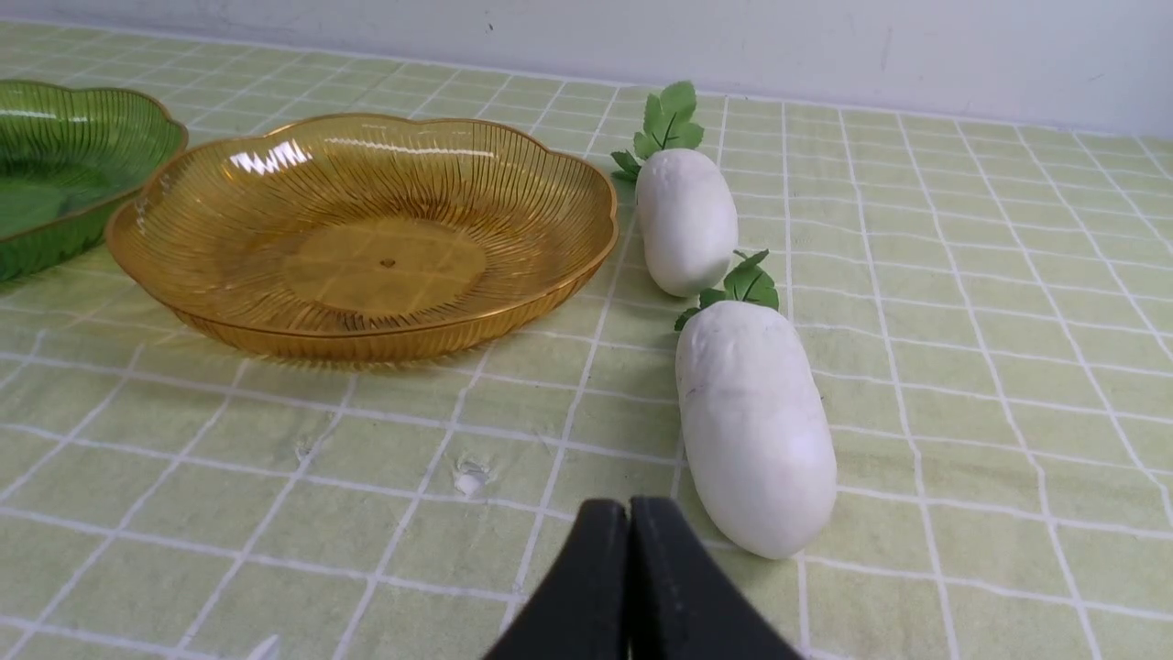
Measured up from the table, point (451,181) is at 0.021 m.
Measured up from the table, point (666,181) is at 0.051 m.
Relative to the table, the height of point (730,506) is 0.026 m.
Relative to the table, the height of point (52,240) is 0.026 m.
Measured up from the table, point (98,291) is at 0.000 m.
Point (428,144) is 0.037 m above the table.
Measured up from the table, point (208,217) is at 0.022 m.
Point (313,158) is 0.033 m above the table.
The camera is 0.236 m above the table.
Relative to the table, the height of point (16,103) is 0.034 m.
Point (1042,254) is 0.000 m above the table.
